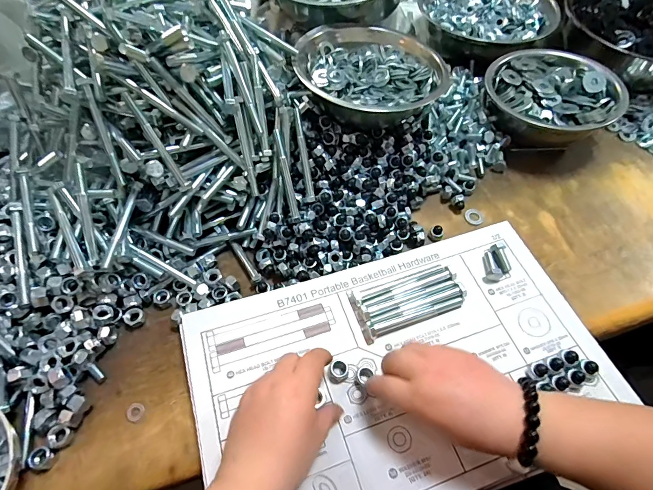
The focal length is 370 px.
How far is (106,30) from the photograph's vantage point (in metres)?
0.352

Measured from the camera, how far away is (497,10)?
642 mm

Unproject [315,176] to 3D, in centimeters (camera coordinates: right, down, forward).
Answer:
(-1.3, -8.2, 44.1)

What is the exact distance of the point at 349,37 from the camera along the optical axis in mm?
462

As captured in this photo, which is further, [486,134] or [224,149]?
[486,134]

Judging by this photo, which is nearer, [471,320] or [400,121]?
[471,320]

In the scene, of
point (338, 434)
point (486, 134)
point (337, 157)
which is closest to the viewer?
point (338, 434)

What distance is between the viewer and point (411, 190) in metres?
0.462

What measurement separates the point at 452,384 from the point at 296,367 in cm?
11.6

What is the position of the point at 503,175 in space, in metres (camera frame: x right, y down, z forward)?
(0.240, -0.095, 0.503)

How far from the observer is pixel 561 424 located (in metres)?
0.253

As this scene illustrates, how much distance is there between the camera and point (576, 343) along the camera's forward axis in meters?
0.364

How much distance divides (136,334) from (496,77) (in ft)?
1.856

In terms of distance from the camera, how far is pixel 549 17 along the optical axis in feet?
2.010

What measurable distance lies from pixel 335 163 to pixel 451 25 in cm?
37.2

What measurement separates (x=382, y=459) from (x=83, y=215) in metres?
0.369

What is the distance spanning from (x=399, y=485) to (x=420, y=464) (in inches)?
0.97

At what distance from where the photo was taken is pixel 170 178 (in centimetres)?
39.6

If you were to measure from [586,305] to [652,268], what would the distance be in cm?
10.0

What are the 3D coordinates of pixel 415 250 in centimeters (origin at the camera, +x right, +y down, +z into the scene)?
(10.3, 0.6, 42.7)

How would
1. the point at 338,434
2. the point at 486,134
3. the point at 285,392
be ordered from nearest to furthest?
the point at 285,392 → the point at 338,434 → the point at 486,134

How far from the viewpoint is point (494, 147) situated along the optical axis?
49.3cm

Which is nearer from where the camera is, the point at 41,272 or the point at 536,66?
the point at 41,272
